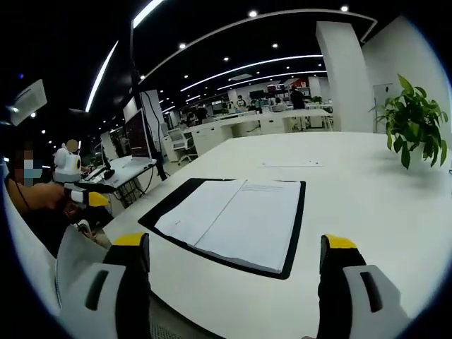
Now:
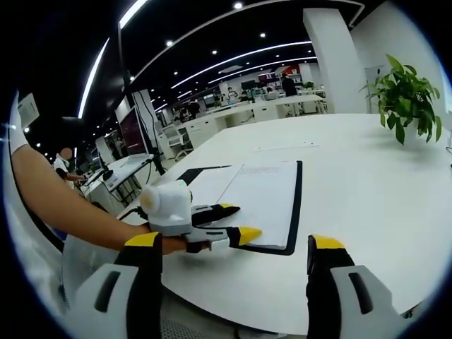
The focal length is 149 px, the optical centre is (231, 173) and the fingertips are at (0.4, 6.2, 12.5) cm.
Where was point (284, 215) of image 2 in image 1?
[283, 238]
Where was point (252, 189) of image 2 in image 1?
[253, 208]
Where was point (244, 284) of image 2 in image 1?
[234, 301]
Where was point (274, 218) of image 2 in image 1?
[272, 240]
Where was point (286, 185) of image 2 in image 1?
[287, 206]
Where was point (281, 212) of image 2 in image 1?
[280, 235]
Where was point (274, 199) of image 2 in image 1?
[274, 220]
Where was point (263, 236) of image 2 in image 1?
[259, 258]
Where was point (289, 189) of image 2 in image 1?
[291, 211]
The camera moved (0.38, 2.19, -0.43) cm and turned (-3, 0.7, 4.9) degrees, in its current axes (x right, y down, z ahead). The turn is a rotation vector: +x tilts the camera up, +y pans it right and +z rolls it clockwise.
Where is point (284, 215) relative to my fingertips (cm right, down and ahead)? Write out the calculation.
Match in image 1: (283, 238)
Lens distortion: too large to triangulate
Estimated depth ≈ 26.9 cm
Right of the camera ≈ 10.2 cm
Down from the camera ≈ 8.3 cm
Offset = (right, down, depth) − fingertips = (10.2, 8.3, 26.9) − (0.4, 6.2, 12.5) = (9.8, 2.1, 14.4) cm
If I closed now, would that point be between the fingertips? no
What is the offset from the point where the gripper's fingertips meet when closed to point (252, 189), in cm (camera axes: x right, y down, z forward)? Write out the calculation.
Match in image 1: (253, 208)
Lens distortion: small
With the camera's turn undone = (253, 208) rotated by (3, -0.7, -4.9) degrees = (253, 198)
Shift in y = 198 − 189 = 9 px, too small to triangulate
Estimated depth ≈ 37.6 cm
Right of the camera ≈ 5.2 cm
Down from the camera ≈ 4.2 cm
Offset = (right, down, depth) − fingertips = (5.2, 4.2, 37.6) − (0.4, 6.2, 12.5) = (4.8, -2.0, 25.1) cm
If I closed now, would that point be between the fingertips? no
